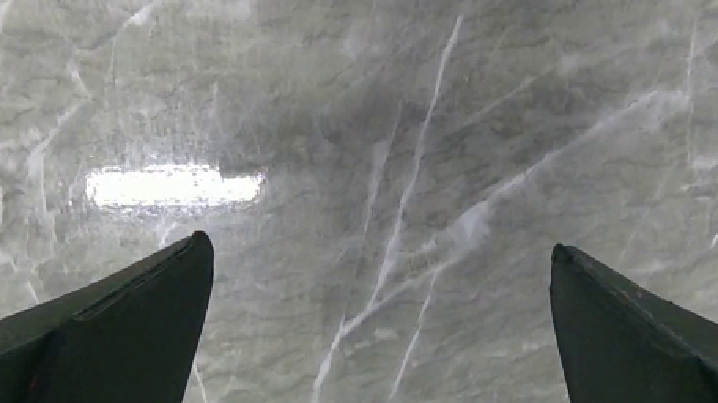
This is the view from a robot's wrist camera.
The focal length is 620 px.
> Looking at the image, how far left or right of the fingertips is the marble near 397,44? In cm, please.
Right by 0.3 cm.
> Tell me the along-axis distance from the gripper's tips to the marble near 397,44. In cm, please.
8.5 cm.
